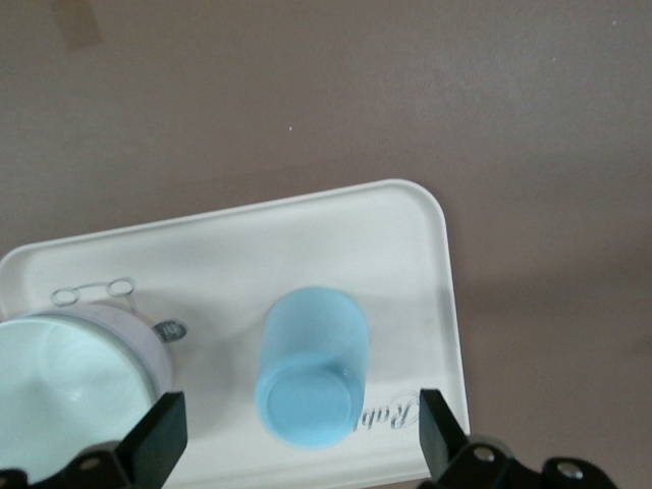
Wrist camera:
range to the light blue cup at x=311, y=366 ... 19.3 centimeters.
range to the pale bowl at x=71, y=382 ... 27.1 centimeters.
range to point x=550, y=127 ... 25.4 centimeters.
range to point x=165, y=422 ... 13.1 centimeters.
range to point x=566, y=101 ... 25.1 centimeters.
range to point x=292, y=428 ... 19.7 centimeters.
